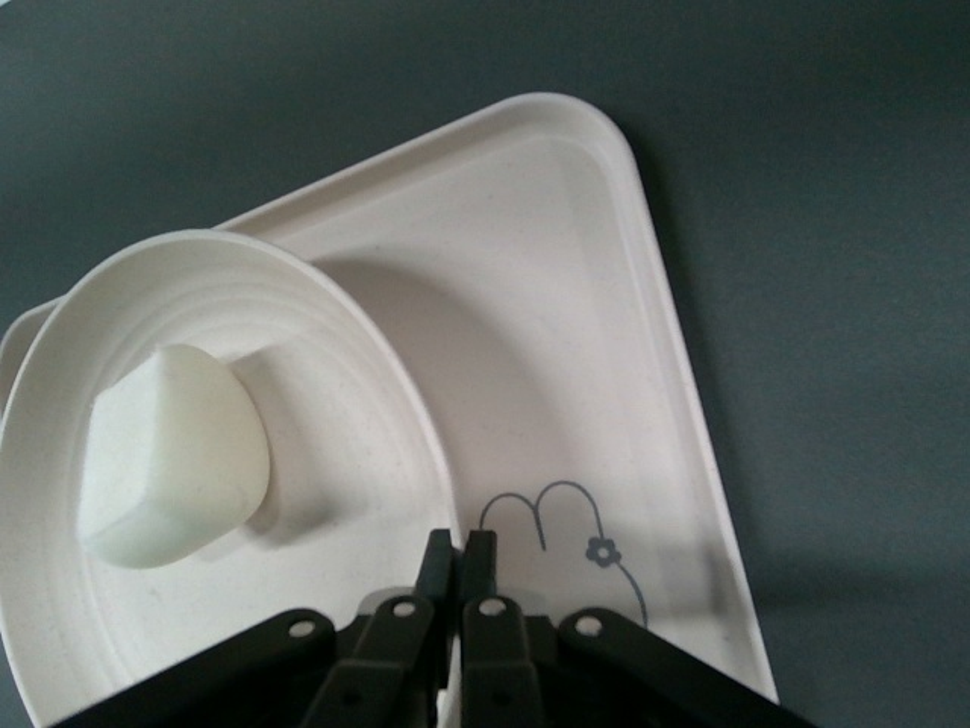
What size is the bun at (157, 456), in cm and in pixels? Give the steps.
Actual size ≈ 5.1 cm
Edges: (116, 384), (207, 544)
Size in pixels = sqrt((207 - 116)^2 + (544 - 384)^2) = 184 px
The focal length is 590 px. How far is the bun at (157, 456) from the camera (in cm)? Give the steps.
Distance = focal length * actual size / size in pixels = 590 * 5.1 / 184 = 16.4 cm
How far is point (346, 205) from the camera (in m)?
0.215
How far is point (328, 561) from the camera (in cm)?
18.5
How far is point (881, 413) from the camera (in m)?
0.156
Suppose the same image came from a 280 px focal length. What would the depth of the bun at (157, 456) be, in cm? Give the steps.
Distance = focal length * actual size / size in pixels = 280 * 5.1 / 184 = 7.8 cm
